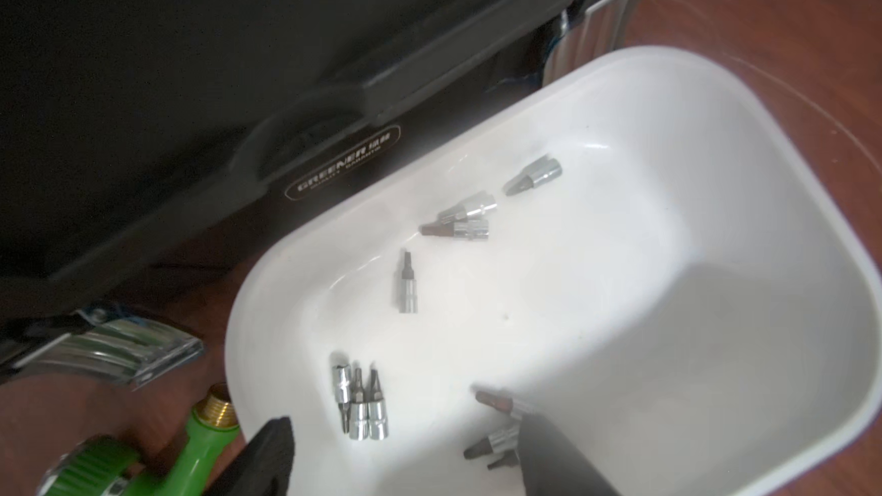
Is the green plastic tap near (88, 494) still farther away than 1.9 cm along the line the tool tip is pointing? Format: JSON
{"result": true}
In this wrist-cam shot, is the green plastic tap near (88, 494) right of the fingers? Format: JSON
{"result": false}
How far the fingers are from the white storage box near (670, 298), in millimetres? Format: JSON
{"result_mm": 172}
